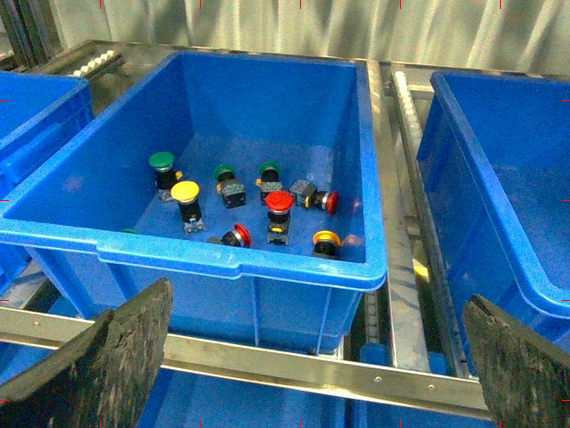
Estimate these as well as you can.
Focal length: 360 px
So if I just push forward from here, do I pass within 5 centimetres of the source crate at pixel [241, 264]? No.
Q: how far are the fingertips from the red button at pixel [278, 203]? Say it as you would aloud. Forty-one centimetres.
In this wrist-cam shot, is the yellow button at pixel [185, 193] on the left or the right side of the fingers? Left.
